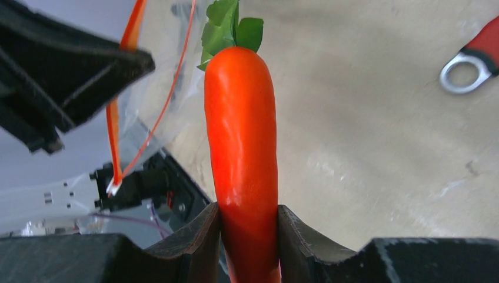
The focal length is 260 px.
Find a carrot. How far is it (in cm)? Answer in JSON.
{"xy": [239, 101], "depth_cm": 13.7}
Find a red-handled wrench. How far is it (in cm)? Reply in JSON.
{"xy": [479, 54], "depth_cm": 20.0}
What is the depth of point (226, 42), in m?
0.19
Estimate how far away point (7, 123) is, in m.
0.14
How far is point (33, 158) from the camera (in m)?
0.63
